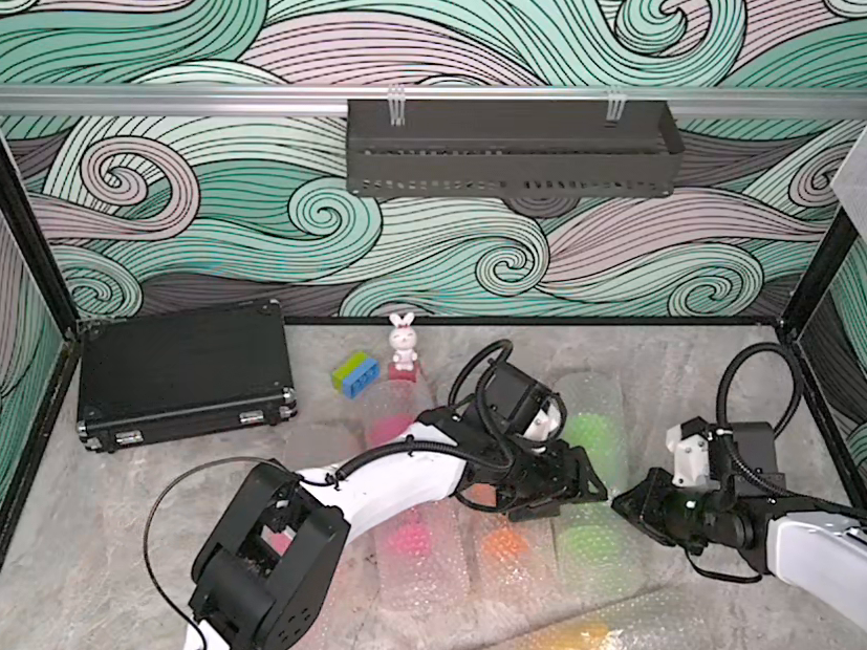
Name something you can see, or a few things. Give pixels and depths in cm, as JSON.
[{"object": "green blue toy block", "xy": [353, 376], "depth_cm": 114.8}, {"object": "black hard case", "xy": [230, 361], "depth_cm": 121.9}]
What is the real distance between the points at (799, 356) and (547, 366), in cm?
43.8
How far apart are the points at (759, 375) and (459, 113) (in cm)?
62.3
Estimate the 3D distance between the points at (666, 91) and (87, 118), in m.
0.758
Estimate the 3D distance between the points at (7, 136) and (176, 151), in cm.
22.2
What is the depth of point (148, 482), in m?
1.038
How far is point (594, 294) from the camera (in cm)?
123.7
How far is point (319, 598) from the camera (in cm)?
58.9
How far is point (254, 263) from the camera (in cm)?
124.0
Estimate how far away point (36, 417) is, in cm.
117.1
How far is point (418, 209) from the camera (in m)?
1.117
